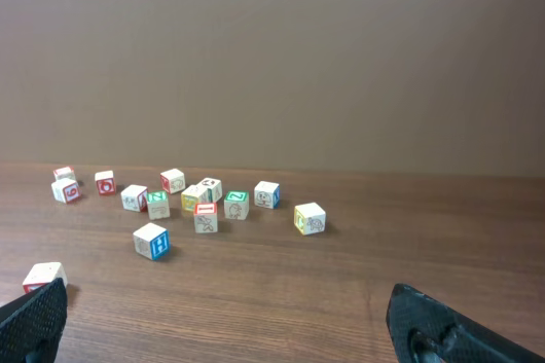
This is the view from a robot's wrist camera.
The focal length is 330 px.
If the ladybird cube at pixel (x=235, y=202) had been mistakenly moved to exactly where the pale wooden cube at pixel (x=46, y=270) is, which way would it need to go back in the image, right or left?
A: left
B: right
B
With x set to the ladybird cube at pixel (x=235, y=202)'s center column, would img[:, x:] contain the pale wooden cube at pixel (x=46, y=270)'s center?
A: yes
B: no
B
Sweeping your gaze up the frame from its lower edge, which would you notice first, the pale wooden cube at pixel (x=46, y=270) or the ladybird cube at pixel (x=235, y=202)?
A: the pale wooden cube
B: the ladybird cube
A
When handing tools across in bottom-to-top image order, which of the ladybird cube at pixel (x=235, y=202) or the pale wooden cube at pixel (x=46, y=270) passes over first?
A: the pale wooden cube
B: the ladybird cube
A
